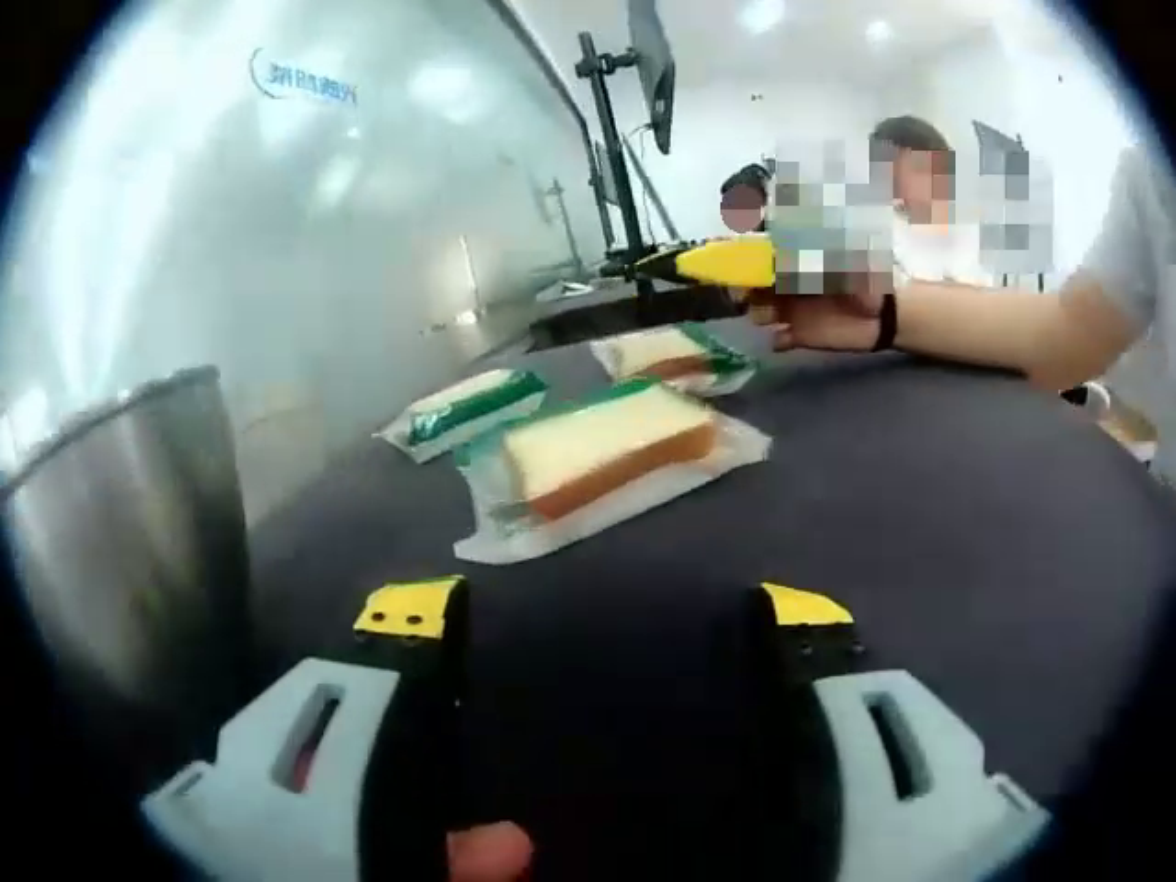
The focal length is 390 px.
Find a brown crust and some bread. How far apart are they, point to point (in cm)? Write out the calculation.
Brown crust: pixel (688, 445), depth ≈ 18.2 cm
Bread: pixel (574, 458), depth ≈ 17.7 cm
Difference in the image plane ≈ 5.4 cm
Depth difference = 18.2 - 17.7 = 0.5 cm
Distance = √(difference in the image plane² + depth difference²) = √(5.4² + 0.5²) = 5.4 cm
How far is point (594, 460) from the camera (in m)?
0.17
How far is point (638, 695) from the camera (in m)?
0.10
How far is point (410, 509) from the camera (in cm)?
23.4
